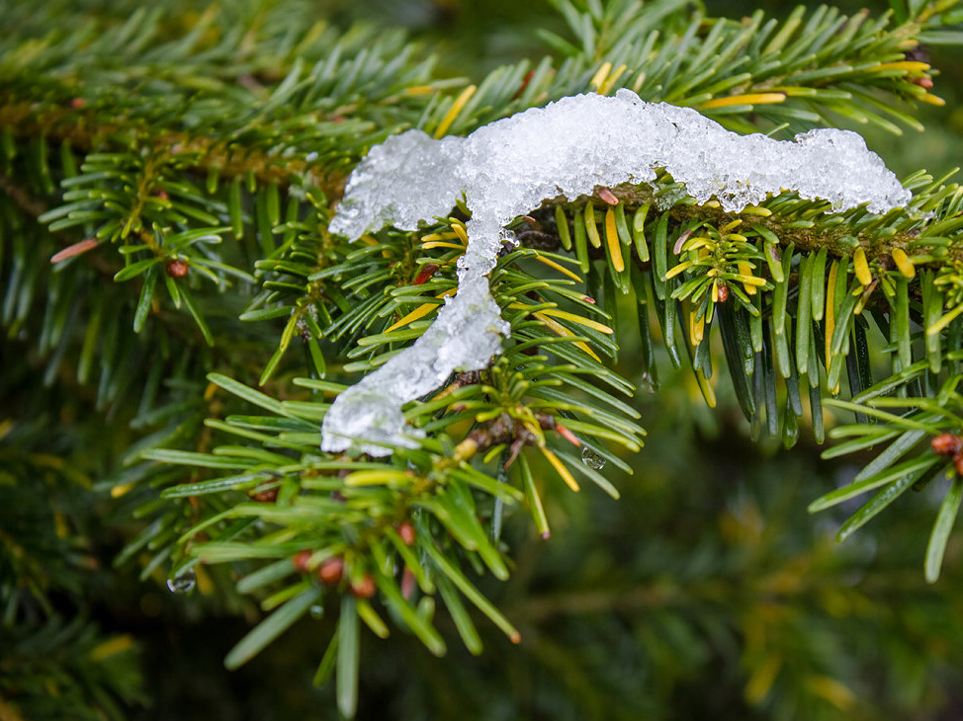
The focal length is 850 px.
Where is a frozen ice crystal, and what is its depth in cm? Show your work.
Location: (541, 174)
Opposite edges: (323, 421), (859, 136)
Apparent size = √((859 - 323)² + (421 - 136)²) = 607 px
Real size ≈ 13.0 cm
Distance = focal length × real size / apparent size = 850 × 13.0 / 607 = 18.2 cm
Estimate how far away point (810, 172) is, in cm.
18.3
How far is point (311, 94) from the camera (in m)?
0.222
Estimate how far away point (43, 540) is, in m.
0.245
